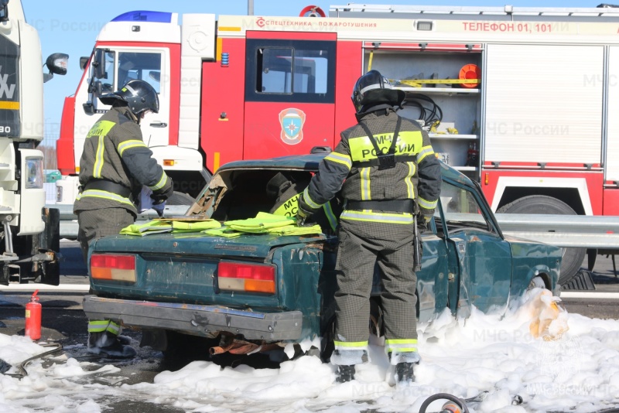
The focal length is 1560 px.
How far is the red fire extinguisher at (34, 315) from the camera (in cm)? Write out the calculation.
Edges: (35, 290), (34, 340)
Real span ≈ 38.7 cm
Span in pixels = √((35 − 34)² + (340 − 290)²) = 50 px
Distance from the camera = focal length × real span / span in pixels = 1560 × 38.7 / 50 = 1207.4 cm
